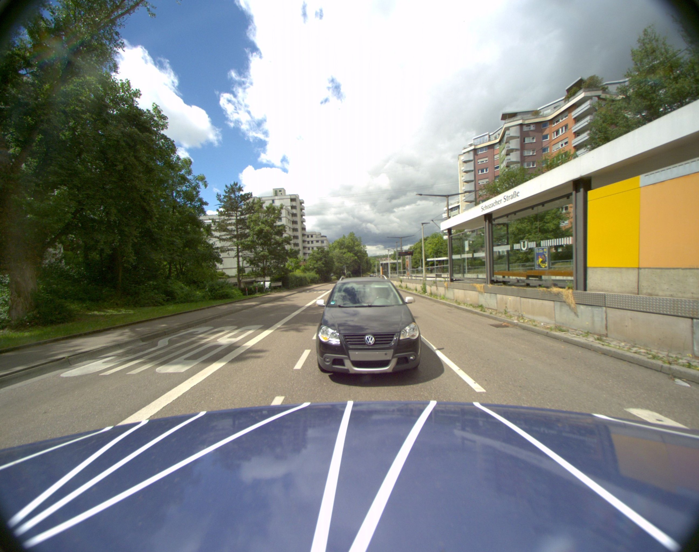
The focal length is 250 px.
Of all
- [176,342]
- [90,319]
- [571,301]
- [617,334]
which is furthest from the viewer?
[90,319]

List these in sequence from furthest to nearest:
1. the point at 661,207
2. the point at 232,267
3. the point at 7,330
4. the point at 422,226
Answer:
the point at 232,267 → the point at 422,226 → the point at 7,330 → the point at 661,207

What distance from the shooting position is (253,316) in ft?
35.9

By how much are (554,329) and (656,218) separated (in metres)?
3.00

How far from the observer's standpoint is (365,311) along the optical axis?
515cm

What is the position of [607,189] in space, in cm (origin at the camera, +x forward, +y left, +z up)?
(561, -586, 204)

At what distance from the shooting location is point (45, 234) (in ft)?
29.3

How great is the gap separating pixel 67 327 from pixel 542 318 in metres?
14.7

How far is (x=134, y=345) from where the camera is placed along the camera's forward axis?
6173 mm

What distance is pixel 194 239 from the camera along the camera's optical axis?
20.2 meters

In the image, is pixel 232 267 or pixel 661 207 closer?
pixel 661 207

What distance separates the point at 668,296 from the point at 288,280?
89.9 ft

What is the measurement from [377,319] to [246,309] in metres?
10.3

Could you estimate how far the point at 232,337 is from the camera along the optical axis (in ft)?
23.6

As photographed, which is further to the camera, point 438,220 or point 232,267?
point 232,267

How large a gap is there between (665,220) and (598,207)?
1.12 meters

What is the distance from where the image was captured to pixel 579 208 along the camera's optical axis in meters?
5.20

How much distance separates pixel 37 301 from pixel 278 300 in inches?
432

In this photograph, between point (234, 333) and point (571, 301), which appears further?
point (234, 333)

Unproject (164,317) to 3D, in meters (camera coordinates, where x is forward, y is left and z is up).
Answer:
(9.83, 7.47, -1.56)

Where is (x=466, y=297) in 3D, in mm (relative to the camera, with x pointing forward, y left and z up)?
(10622, -5006, -813)

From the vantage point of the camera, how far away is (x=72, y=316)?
8.69 metres

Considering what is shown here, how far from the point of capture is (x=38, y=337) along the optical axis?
6.86 metres
